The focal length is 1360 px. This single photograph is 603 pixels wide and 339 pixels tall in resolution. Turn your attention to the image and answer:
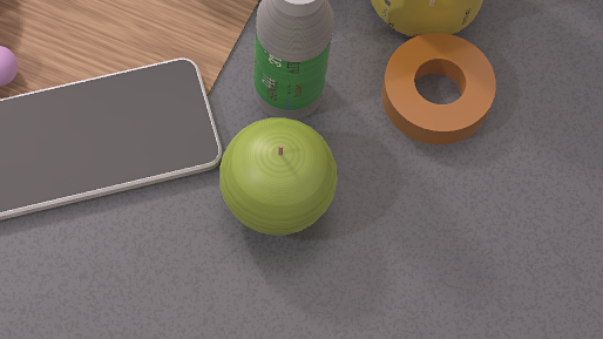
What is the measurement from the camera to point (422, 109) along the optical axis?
83.4 cm

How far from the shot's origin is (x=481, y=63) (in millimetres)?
849

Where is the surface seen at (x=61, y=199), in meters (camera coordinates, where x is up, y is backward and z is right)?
(-0.018, -0.807, -0.144)

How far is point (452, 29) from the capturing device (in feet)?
2.84

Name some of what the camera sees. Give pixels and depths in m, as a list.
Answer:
- bottle [292, 40]: 0.761 m
- phone [82, 140]: 0.823 m

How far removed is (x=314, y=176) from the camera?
77.0 cm

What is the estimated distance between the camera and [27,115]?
82.8cm

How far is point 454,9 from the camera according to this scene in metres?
0.84

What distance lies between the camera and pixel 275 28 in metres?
0.76

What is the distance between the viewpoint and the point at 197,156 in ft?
2.70

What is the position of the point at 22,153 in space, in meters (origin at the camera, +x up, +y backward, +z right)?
(0.010, -0.817, -0.169)
